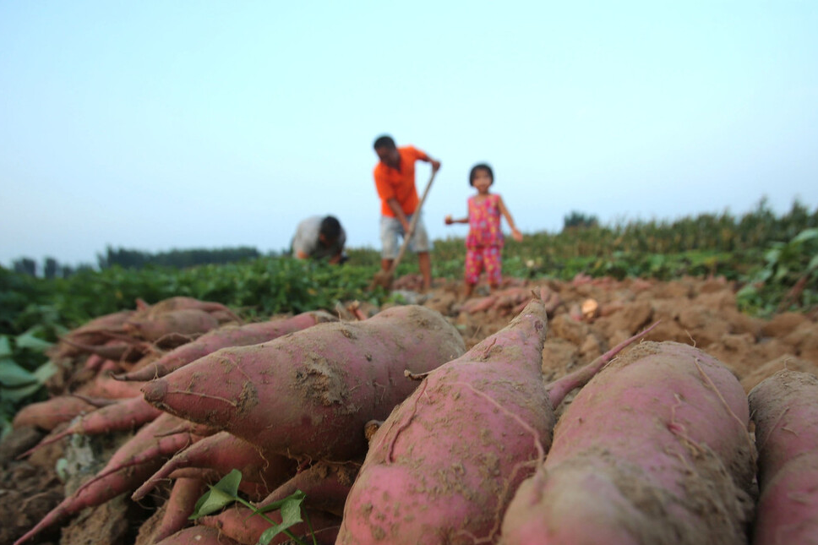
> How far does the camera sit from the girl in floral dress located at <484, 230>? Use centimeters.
~485.3 centimeters
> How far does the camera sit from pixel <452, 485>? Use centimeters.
~137.9 centimeters
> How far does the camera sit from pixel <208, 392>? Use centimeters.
~155.8 centimeters
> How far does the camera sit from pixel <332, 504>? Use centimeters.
~165.1 centimeters
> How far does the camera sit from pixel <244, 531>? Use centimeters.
~165.2 centimeters
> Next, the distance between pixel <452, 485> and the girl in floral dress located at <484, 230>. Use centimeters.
~376.6 centimeters
